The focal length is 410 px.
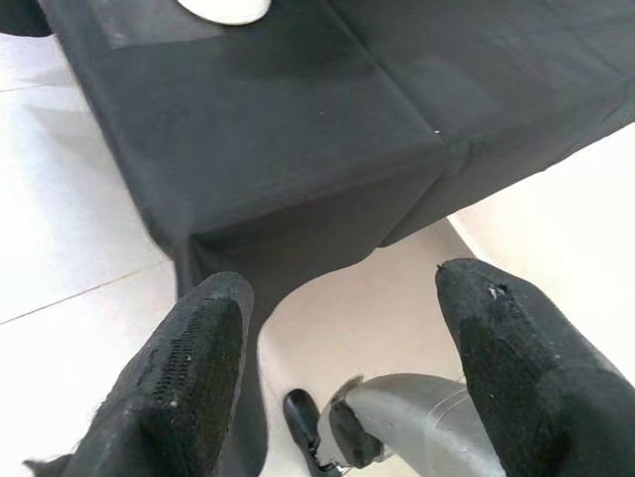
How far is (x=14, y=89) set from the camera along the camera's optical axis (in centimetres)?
95.0

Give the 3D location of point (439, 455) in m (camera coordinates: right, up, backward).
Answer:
(0.099, -0.182, -0.344)

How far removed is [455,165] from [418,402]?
233 mm

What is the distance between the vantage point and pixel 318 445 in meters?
0.646

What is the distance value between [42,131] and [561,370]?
1.138 meters

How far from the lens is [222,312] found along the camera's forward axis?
0.079 meters

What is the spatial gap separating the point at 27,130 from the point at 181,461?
1.111m

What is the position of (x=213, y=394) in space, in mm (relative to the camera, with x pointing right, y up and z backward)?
(-19, -27, -71)

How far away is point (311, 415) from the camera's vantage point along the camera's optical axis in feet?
2.513

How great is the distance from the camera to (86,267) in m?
0.819

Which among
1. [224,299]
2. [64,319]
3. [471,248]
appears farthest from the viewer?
[471,248]

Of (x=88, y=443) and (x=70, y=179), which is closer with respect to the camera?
(x=88, y=443)

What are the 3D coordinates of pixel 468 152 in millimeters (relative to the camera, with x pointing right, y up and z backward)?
(101, 61, -278)

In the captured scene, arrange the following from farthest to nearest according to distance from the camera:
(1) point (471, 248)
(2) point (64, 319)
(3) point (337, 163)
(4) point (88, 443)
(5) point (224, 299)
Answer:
(1) point (471, 248) > (2) point (64, 319) > (3) point (337, 163) > (5) point (224, 299) > (4) point (88, 443)

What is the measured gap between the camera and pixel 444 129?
265 millimetres

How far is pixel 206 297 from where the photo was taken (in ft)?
0.271

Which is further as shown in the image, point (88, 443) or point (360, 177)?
point (360, 177)

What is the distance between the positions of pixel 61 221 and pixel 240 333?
928 millimetres

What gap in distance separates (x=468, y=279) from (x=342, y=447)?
1.675 ft

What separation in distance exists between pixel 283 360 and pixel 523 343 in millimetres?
838

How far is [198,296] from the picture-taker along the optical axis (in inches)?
3.27

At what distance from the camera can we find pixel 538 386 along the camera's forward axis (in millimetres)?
61

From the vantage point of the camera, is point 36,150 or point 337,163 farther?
point 36,150
